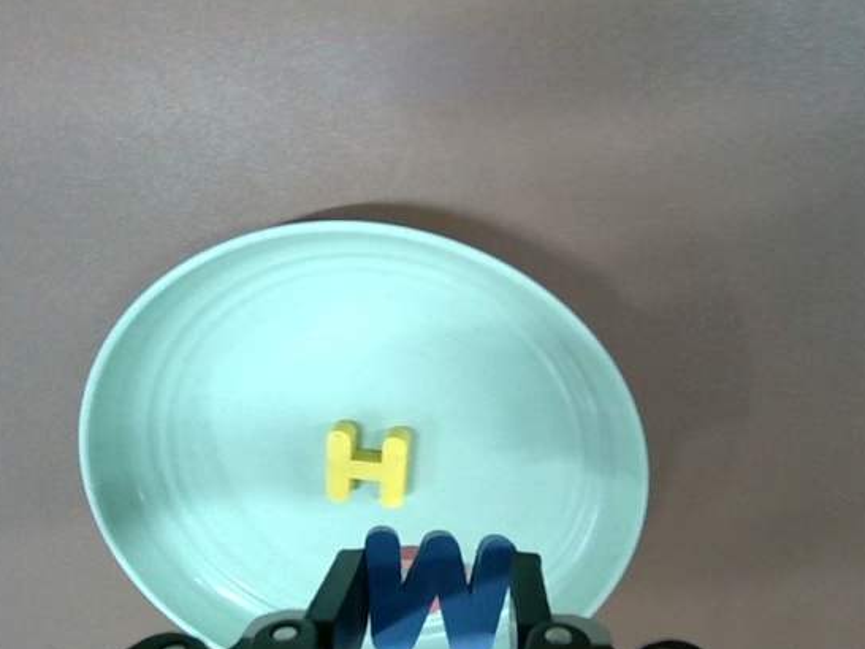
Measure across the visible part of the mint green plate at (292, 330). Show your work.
Actual span ≈ 18.9 cm
Edges: (80, 452), (632, 402)
Span in pixels = √((632 − 80)² + (452 − 402)²) = 554 px
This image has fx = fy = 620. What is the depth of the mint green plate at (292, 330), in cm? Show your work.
Depth = focal length × actual span ÷ span in pixels = 620 × 18.9 ÷ 554 = 21.2 cm
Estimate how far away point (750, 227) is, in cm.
20.4
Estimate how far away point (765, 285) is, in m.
0.212
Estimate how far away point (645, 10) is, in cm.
17.8
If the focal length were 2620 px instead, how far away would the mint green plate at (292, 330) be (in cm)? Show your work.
Depth = focal length × actual span ÷ span in pixels = 2620 × 18.9 ÷ 554 = 89.4 cm
